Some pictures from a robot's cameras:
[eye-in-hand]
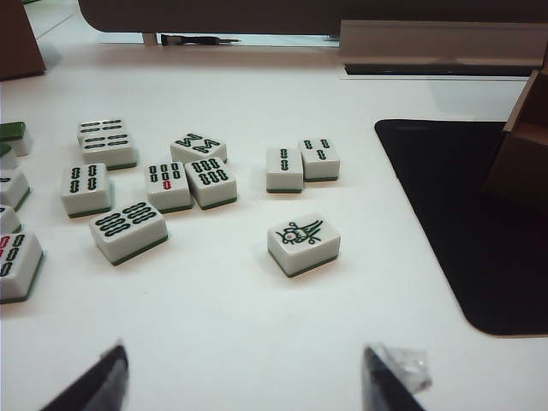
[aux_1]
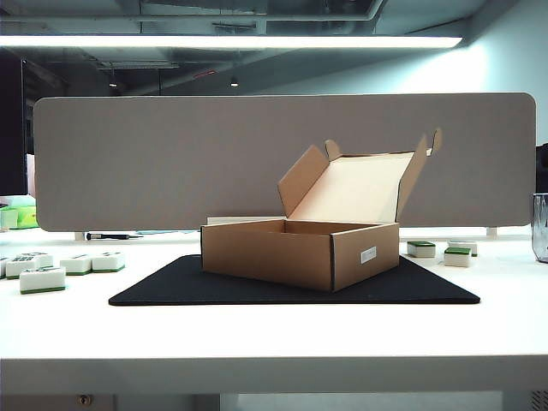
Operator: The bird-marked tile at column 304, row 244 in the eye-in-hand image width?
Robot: 50 mm
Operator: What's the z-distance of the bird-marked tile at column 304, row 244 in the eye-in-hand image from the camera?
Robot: 266 mm
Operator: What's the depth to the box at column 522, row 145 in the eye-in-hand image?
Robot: 310 mm
